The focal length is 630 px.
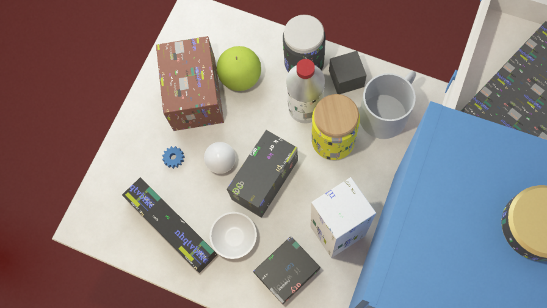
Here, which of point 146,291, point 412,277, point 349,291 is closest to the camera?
point 412,277

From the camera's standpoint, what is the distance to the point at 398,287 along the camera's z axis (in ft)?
2.416

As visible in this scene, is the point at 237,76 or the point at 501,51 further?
the point at 237,76

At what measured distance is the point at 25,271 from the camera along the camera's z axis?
6.767ft

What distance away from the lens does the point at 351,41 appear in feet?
7.417

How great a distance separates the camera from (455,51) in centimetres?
222.9

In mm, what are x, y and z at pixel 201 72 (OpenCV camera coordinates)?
(-127, -144, 1108)

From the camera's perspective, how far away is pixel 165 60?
111.9 cm

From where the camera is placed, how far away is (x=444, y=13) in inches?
89.64

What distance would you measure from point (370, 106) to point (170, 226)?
0.425 metres

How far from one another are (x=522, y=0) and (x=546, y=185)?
0.924 ft

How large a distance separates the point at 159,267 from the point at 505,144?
61.8 centimetres

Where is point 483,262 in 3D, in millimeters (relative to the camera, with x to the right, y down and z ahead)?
(248, 128, 741)

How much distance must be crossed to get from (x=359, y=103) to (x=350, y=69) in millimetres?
72

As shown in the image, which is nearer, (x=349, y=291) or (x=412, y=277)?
(x=412, y=277)

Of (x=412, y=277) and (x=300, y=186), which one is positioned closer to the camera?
(x=412, y=277)

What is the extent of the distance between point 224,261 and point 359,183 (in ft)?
0.911

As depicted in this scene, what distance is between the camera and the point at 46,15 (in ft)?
7.733

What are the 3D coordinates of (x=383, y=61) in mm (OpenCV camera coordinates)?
(210, -177, 1197)

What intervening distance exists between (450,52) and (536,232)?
1.614 m

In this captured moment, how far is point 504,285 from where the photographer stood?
2.399 ft

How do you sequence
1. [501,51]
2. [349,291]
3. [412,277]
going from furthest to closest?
[349,291] → [501,51] → [412,277]

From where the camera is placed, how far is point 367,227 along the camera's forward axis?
99.9 cm
